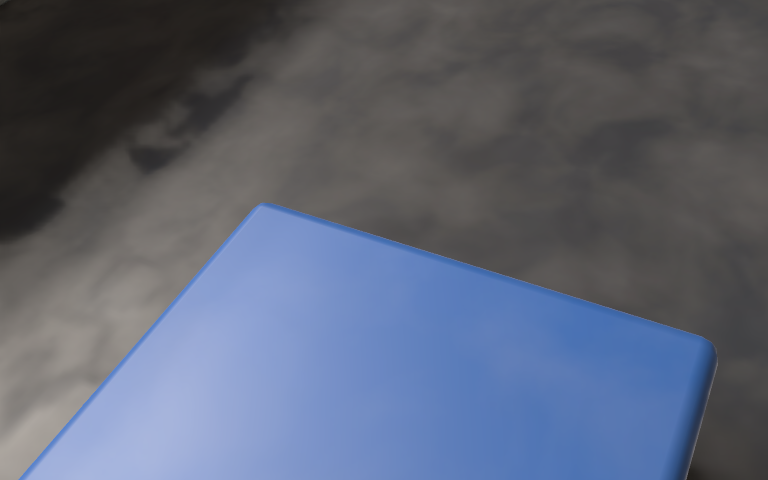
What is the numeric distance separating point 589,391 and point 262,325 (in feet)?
0.32

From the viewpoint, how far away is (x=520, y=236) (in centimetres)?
32.4

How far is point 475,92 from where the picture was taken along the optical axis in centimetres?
40.1

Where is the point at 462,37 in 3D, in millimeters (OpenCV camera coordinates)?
(48, -124, 441)

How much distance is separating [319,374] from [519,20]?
0.32m

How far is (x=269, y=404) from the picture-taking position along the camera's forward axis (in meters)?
0.20

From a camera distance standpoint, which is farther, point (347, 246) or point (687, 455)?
point (347, 246)

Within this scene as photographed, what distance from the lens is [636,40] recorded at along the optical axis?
0.41 metres

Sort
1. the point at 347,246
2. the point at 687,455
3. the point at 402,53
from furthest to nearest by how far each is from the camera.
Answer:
1. the point at 402,53
2. the point at 347,246
3. the point at 687,455

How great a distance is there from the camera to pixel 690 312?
285mm

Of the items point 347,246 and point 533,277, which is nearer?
point 347,246

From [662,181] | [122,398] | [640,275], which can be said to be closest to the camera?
[122,398]

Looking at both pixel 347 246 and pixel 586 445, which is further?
pixel 347 246

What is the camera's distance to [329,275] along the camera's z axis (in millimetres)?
230

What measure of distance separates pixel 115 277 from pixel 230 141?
0.10 metres

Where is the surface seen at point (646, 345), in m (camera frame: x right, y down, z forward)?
(0.072, 0.029, 0.197)

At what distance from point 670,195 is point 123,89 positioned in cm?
32.7

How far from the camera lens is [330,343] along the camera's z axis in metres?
0.21

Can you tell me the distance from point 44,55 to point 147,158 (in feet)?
0.53

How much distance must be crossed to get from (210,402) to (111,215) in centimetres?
19.9

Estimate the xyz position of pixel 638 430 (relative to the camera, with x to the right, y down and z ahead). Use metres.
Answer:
(0.064, 0.048, 0.181)

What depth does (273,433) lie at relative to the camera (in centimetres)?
19.4

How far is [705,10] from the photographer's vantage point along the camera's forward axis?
1.401ft
